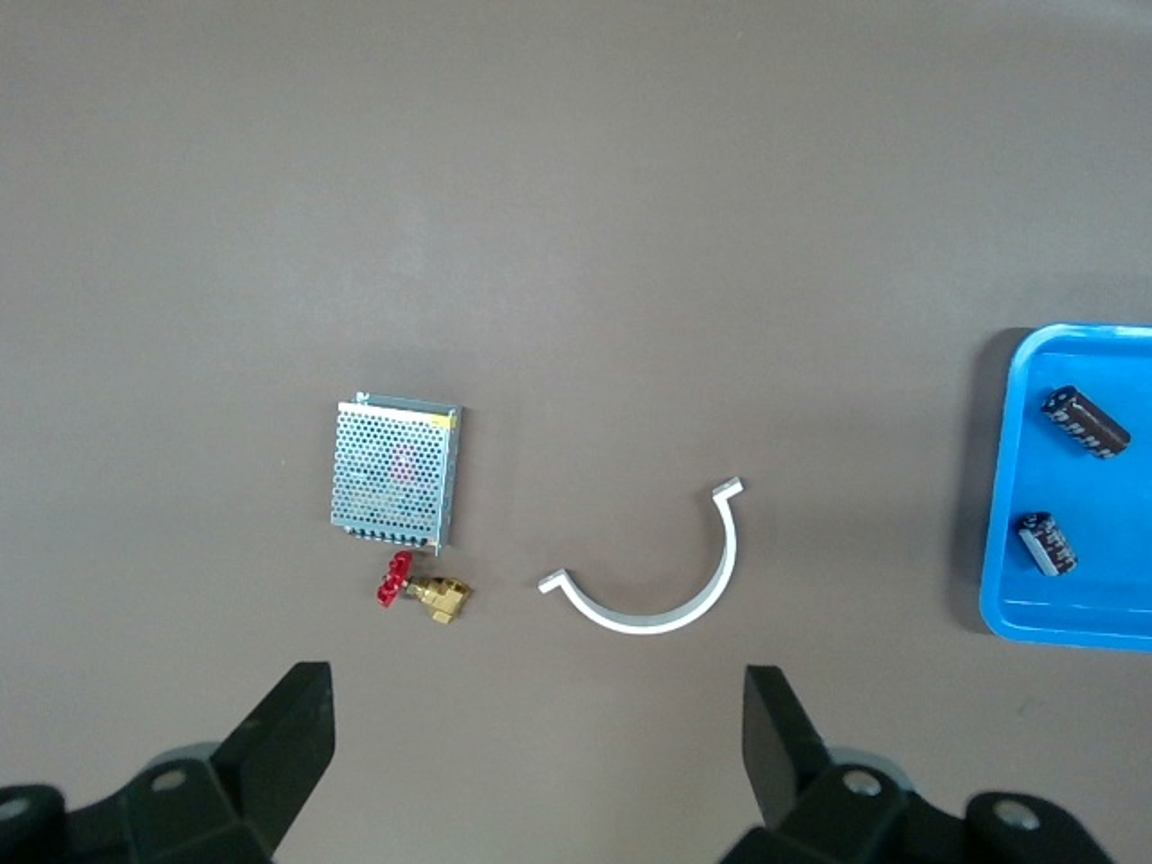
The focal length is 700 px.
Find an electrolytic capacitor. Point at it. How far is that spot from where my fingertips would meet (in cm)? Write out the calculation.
Where the fingertips would meet: pixel (538, 703), depth ≈ 16.4 cm
Electrolytic capacitor: pixel (1070, 409), depth ≈ 55.3 cm
Ahead = object depth − fingertip depth = 55.3 − 16.4 = 38.9 cm
Right of the fingertips ≈ 40.1 cm
Down from the fingertips ≈ -8.6 cm
Straight-line distance = √(ahead² + right² + down²) = √(38.9² + 40.1² + (-8.6)²) = 56.5 cm
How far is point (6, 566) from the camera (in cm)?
68.7
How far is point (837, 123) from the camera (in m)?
0.565
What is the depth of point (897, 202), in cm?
56.9
